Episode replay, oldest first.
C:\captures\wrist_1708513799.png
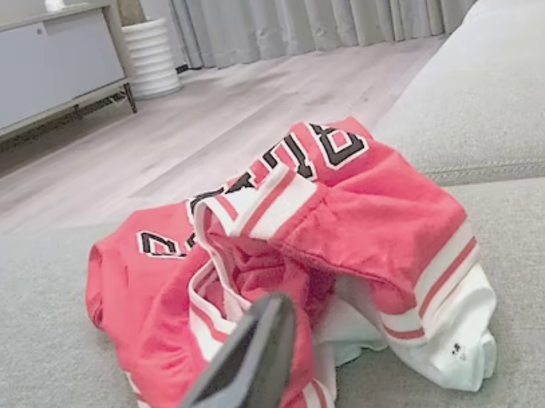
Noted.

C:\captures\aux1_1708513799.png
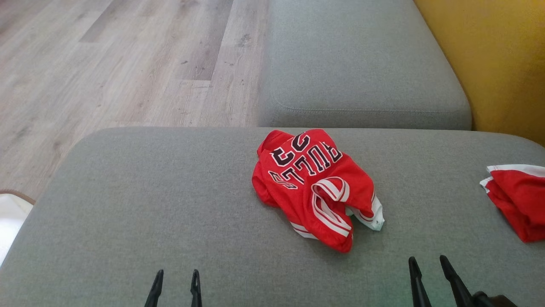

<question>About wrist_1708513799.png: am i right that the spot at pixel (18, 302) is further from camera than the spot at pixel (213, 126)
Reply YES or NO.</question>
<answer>NO</answer>
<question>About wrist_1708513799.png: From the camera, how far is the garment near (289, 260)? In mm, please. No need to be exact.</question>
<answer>268 mm</answer>
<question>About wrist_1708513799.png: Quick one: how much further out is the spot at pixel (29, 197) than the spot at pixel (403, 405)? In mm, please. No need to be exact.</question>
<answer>2115 mm</answer>
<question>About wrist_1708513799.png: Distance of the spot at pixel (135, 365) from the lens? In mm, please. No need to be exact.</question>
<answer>269 mm</answer>
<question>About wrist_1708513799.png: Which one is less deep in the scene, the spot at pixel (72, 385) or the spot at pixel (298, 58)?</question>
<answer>The spot at pixel (72, 385)</answer>
